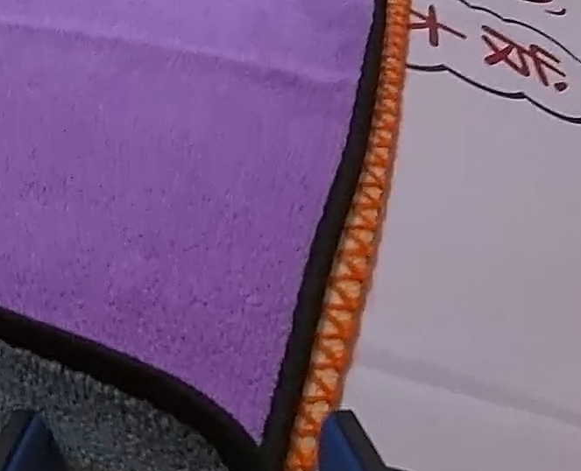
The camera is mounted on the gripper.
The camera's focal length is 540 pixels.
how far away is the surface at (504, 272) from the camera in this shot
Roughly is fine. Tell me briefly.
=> 7 inches.
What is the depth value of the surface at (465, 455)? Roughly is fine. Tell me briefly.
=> Maybe 6 inches.
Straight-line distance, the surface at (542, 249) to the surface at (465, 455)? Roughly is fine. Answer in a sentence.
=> That's roughly 3 inches.
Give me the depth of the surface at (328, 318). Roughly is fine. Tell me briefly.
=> Around 6 inches.
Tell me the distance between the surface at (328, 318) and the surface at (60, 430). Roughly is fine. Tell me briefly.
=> ~3 inches
